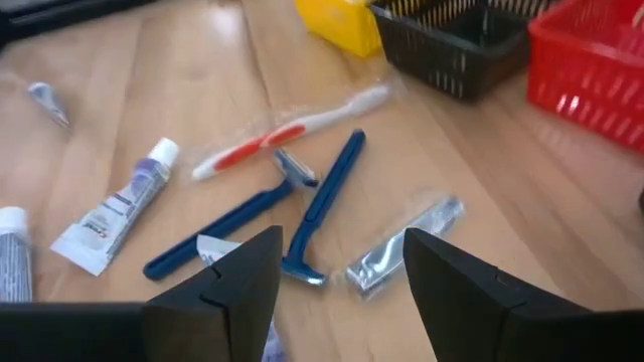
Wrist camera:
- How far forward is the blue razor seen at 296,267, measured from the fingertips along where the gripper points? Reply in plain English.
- Approx. 4.9 centimeters.
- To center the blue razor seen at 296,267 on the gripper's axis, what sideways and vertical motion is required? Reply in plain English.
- To center the blue razor seen at 296,267 on the tool axis, the gripper moves 2.3 centimeters left and 4.6 centimeters down.
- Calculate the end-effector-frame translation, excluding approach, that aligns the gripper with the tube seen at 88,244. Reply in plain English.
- 15.7 centimeters left and 5.2 centimeters down.
